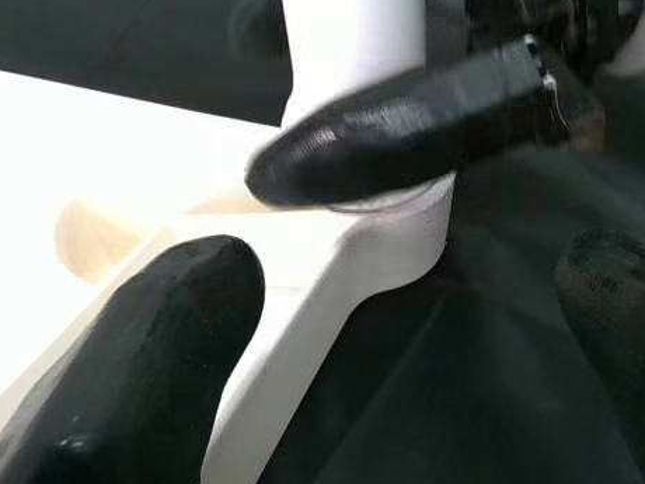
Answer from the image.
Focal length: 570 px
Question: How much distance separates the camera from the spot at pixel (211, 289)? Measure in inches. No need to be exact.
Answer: 3

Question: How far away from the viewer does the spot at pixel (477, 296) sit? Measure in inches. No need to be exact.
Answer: 8

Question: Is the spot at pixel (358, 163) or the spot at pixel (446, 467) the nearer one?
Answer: spot at pixel (358, 163)

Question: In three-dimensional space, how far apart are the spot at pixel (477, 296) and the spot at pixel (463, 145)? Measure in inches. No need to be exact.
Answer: 5

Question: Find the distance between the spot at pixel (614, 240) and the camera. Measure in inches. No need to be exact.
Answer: 3

